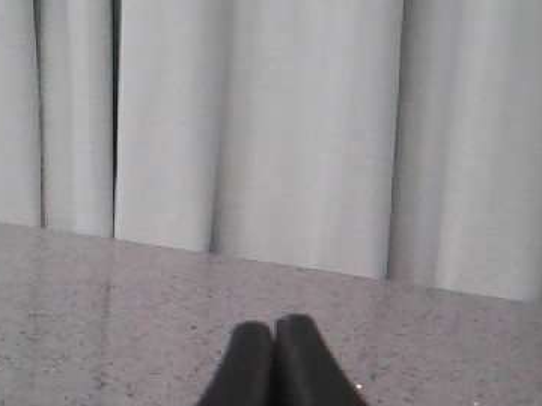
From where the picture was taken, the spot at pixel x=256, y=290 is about 61.6 centimeters away.
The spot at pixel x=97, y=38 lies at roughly 67.3 centimeters from the camera.
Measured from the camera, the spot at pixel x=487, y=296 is 64.9 centimeters away.
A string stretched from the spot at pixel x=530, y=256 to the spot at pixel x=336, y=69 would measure 23.6 centimeters.
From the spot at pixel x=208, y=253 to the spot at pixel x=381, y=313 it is 18.5 centimeters.
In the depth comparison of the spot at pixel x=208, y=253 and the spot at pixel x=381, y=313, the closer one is the spot at pixel x=381, y=313.
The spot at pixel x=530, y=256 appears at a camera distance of 64.9 centimeters.
